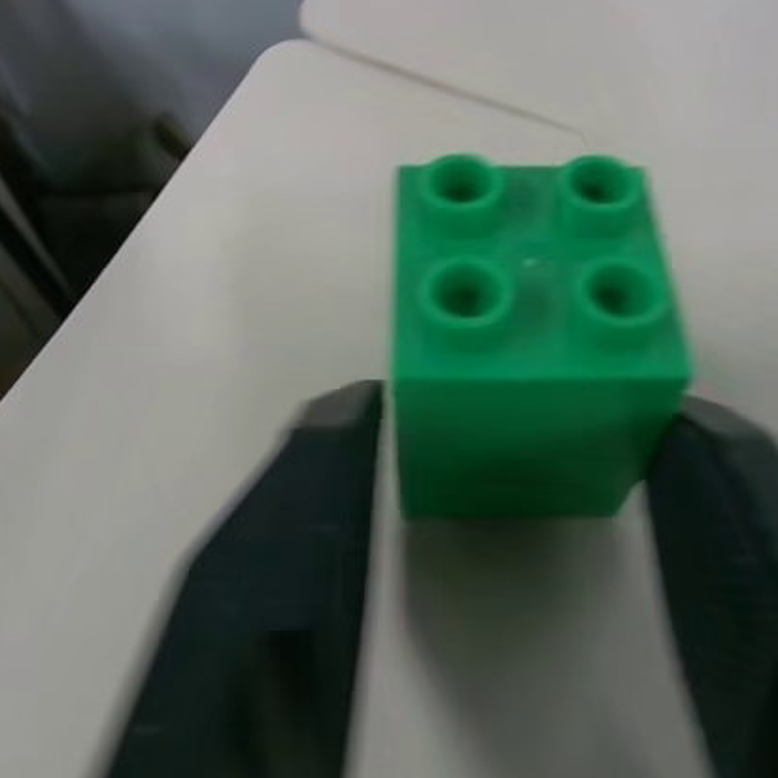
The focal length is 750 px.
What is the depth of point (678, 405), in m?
0.084
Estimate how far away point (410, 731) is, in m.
0.092
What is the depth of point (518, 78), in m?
0.172
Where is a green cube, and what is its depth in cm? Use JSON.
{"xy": [542, 363], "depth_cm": 8.1}
